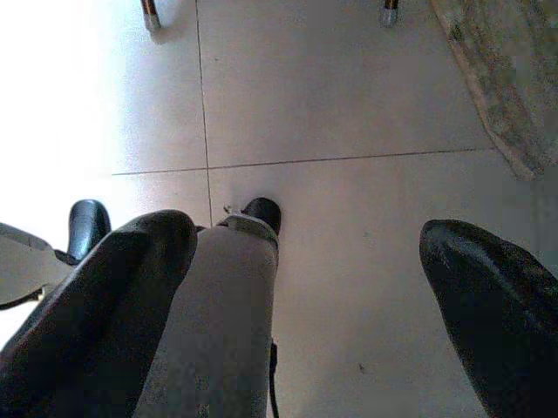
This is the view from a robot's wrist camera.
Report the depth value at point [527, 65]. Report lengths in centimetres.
around 58.3 centimetres
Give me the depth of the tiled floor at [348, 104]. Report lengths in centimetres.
around 58.9 centimetres
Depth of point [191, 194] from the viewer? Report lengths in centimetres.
around 60.3 centimetres
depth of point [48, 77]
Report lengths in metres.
around 0.592 metres
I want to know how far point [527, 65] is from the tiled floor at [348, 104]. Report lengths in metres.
around 0.302 metres
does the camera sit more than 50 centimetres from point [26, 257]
no
